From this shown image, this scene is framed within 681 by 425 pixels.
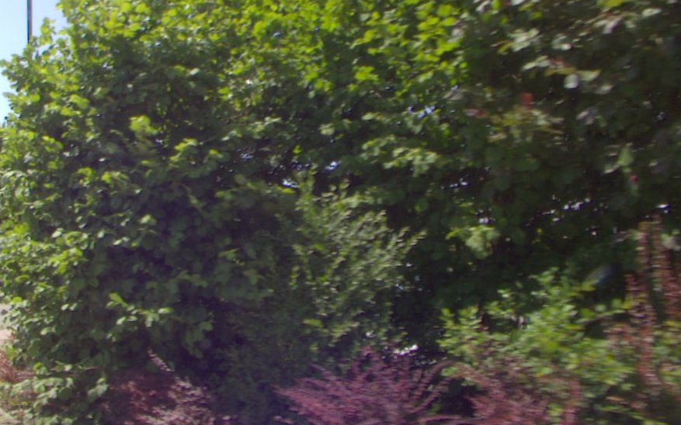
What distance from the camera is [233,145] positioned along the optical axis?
18.7ft

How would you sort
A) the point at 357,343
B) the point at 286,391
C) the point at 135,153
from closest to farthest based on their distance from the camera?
the point at 286,391 → the point at 357,343 → the point at 135,153

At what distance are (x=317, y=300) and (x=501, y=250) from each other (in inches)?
74.3

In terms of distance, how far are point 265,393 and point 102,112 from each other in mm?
2366

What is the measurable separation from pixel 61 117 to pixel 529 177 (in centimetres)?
361

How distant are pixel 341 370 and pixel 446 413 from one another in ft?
9.92

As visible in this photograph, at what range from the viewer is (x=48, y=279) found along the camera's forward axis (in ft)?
19.9

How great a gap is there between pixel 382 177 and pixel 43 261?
2.81 metres

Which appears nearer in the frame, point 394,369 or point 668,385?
point 668,385

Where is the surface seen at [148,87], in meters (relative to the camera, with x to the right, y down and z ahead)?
(-1.42, -0.90, 5.57)

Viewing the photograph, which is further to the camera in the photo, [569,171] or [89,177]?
[89,177]

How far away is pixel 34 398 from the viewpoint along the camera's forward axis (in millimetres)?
5976

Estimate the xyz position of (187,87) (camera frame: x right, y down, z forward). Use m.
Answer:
(-1.20, -0.95, 5.96)

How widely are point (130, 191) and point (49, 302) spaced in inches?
56.0

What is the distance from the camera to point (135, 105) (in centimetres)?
576

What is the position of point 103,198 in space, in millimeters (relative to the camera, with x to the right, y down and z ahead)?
(-1834, -118, 5742)

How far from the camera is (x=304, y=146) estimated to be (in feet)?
21.3

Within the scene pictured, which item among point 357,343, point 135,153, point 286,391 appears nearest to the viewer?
point 286,391

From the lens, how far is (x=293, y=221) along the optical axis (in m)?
6.20

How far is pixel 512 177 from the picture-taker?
5.37 meters

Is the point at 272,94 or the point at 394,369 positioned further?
the point at 272,94

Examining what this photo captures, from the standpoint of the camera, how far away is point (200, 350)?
5.54 meters

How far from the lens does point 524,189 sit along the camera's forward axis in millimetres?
5536
